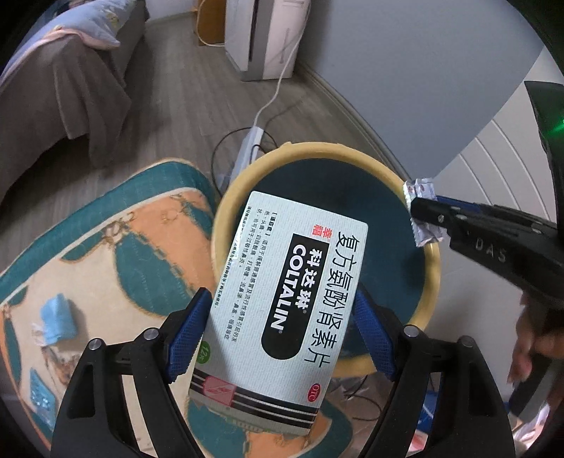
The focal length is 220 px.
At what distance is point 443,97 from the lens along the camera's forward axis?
0.327 m

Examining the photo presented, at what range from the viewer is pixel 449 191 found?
0.936 feet

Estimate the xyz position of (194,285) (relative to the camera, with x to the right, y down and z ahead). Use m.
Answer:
(-0.084, 0.050, 0.190)

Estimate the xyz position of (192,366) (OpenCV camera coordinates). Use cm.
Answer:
(-8.3, 12.3, 16.0)

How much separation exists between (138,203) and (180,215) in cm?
5.7

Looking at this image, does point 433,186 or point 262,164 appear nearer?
point 433,186

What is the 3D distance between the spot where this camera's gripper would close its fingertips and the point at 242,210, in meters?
0.105

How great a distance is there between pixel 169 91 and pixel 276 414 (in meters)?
1.002

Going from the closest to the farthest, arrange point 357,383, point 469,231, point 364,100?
point 469,231 → point 357,383 → point 364,100

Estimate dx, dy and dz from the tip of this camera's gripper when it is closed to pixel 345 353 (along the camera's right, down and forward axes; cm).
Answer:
(5.9, 7.6, 4.1)

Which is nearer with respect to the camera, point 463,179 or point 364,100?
point 463,179

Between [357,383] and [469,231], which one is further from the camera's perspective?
[357,383]

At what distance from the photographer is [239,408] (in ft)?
0.269

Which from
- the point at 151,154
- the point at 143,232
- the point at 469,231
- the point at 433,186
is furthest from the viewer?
the point at 151,154

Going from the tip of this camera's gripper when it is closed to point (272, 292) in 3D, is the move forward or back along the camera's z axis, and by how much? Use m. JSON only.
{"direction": "back", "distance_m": 0.027}

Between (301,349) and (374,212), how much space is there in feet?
0.840

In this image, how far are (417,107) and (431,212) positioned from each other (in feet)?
1.584

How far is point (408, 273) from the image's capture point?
24.4 centimetres

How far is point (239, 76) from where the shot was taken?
2.445 ft

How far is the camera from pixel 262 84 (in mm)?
739

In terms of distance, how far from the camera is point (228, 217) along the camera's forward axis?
0.636 feet

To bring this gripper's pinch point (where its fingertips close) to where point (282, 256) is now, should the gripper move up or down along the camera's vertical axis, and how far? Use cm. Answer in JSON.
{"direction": "up", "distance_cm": 2.3}

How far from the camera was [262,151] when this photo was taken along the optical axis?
517mm

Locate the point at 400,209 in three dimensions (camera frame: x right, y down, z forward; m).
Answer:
(0.159, -0.032, 0.258)

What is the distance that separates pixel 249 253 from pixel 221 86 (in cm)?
86.8

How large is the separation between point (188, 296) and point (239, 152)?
17.31 inches

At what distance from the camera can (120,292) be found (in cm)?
17.6
